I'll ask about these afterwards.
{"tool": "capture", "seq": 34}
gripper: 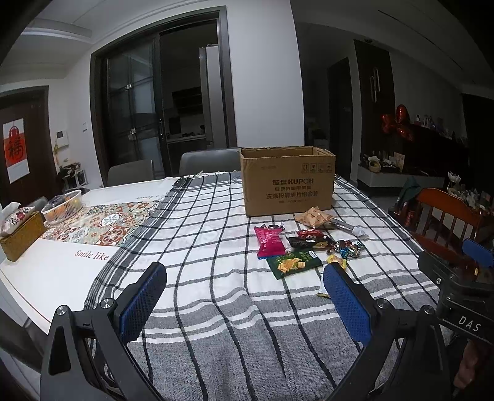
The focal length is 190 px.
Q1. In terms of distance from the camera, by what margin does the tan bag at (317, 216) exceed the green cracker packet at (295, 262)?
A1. 89 millimetres

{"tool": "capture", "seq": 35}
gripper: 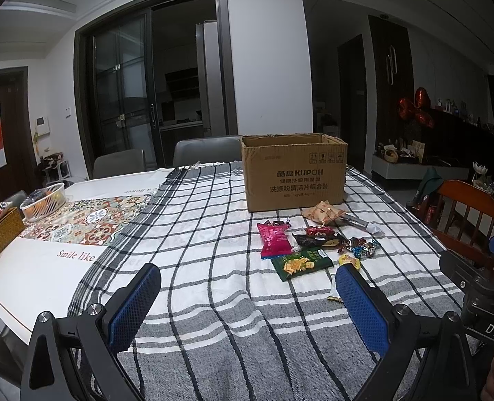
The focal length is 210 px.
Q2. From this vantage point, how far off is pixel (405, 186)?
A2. 2157 millimetres

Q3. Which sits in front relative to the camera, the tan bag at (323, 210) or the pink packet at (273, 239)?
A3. the pink packet

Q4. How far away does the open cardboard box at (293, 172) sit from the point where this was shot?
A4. 438 millimetres

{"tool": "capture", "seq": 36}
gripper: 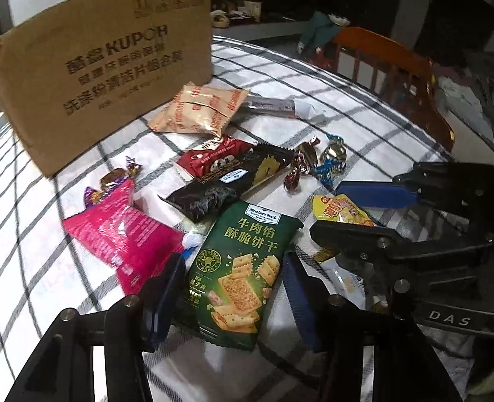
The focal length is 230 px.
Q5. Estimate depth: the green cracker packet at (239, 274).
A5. 112 millimetres

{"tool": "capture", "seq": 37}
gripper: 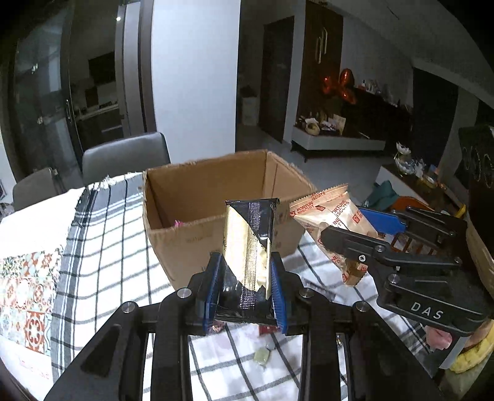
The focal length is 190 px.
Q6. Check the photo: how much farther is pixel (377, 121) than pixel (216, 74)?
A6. 1409 millimetres

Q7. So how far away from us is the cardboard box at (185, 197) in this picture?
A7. 338 millimetres

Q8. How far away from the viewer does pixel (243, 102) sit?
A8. 3070 millimetres

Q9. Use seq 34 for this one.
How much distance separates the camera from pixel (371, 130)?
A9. 2052 millimetres

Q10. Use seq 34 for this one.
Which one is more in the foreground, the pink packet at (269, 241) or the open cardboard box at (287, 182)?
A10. the pink packet

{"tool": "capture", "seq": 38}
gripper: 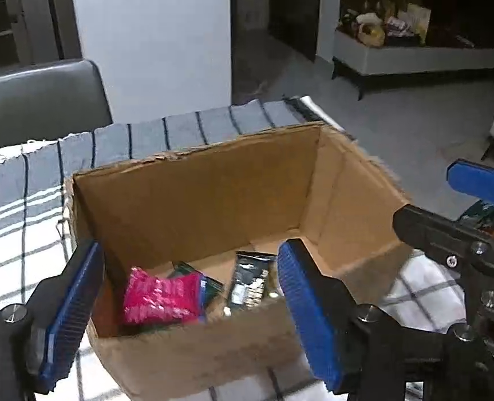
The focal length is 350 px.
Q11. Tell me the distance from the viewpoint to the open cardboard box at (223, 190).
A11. 318 millimetres

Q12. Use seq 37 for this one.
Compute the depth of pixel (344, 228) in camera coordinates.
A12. 128 millimetres

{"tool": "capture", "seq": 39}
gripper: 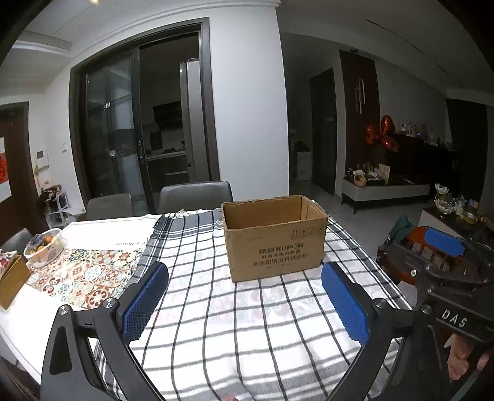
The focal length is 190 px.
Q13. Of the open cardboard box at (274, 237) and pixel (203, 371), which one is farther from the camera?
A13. the open cardboard box at (274, 237)

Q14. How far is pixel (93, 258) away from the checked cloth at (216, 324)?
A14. 544 millimetres

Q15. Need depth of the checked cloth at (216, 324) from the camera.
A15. 325 millimetres

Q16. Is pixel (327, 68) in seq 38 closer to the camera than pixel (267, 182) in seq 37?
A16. no

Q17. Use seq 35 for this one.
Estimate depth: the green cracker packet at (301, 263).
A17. 300 millimetres

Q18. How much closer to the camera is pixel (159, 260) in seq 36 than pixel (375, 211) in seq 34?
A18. 328 millimetres

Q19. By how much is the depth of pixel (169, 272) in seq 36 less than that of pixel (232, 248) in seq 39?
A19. 292 millimetres

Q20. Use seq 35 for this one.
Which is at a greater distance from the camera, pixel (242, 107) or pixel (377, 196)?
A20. pixel (242, 107)

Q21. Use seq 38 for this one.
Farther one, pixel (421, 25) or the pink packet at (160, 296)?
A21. pixel (421, 25)

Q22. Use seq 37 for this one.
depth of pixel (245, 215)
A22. 127 millimetres

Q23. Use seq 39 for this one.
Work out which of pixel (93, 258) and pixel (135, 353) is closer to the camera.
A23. pixel (135, 353)

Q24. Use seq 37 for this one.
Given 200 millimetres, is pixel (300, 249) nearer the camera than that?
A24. no

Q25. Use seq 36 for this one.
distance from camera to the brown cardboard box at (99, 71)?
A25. 142 millimetres

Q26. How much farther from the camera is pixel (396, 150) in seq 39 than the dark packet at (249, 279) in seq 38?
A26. 1563 millimetres

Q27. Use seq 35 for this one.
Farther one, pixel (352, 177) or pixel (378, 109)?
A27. pixel (378, 109)

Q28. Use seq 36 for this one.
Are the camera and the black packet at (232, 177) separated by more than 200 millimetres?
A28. no

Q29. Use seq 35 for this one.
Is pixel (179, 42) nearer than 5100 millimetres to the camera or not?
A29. yes

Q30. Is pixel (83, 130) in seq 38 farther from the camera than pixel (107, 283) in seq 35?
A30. yes

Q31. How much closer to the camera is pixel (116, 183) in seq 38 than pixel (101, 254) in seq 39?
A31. 283 millimetres

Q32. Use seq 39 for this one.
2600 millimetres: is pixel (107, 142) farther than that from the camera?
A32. no

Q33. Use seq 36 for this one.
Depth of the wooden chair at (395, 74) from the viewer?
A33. 432 millimetres

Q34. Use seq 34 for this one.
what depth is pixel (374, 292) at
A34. 225 millimetres

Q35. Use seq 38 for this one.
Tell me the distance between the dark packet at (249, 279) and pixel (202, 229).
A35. 67 millimetres

